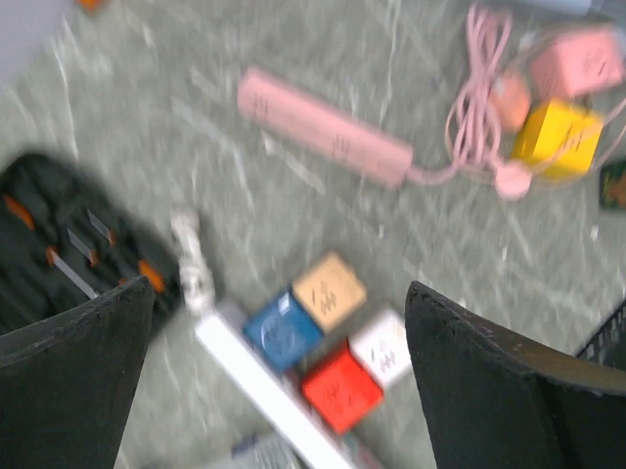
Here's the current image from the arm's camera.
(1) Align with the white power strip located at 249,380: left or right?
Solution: Left.
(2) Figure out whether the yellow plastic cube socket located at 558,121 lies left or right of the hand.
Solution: Right.
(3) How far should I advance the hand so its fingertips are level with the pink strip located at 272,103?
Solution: 31.1 centimeters.
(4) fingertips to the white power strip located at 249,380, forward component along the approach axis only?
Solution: 6.5 centimeters.
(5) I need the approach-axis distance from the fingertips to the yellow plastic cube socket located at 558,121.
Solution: 28.2 centimeters.
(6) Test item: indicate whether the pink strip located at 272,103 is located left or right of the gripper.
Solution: Left.
